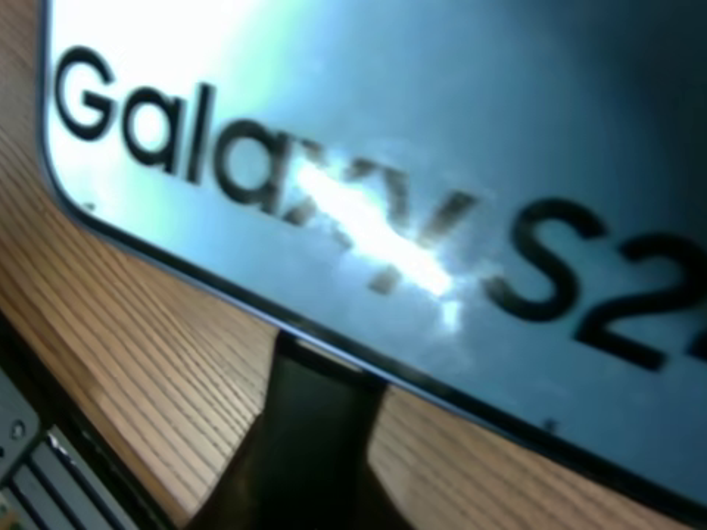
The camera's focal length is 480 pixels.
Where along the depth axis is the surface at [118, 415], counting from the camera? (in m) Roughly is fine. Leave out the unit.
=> 0.25
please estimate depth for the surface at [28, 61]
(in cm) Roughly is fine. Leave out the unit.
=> 26
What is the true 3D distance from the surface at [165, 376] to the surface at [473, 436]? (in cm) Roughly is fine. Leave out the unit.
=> 16
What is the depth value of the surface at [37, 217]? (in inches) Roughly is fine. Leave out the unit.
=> 10
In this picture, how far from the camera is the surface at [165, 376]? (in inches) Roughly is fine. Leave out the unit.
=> 10
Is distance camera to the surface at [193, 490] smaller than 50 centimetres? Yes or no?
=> Yes.
